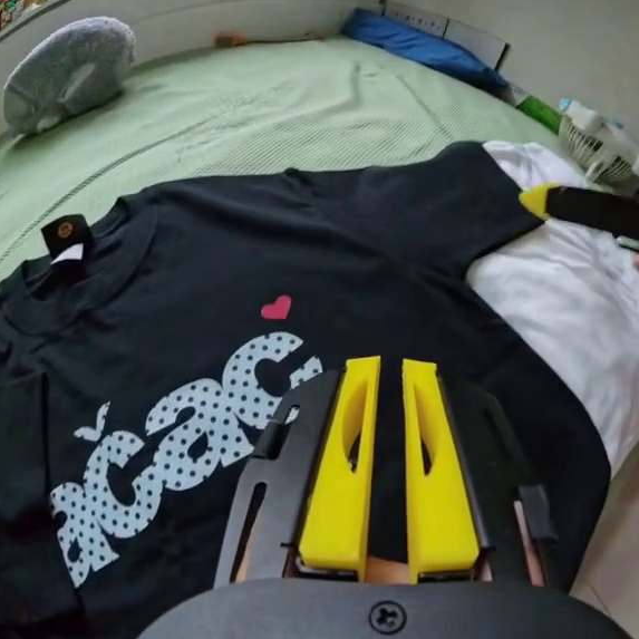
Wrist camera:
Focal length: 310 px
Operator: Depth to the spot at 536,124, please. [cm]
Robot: ~88.5cm
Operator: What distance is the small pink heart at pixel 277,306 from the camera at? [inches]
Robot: ~13.8in
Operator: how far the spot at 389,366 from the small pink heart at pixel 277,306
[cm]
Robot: ~13.9cm
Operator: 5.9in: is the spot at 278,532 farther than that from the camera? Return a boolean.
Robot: false
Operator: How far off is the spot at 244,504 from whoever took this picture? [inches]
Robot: ~2.7in
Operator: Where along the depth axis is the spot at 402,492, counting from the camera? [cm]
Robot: ~24.9cm
